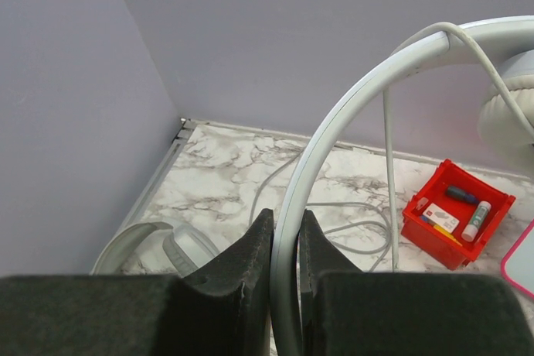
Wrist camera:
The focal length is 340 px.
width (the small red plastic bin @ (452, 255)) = 120 mm
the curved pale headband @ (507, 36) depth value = 122 mm
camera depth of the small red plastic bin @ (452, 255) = 503 mm
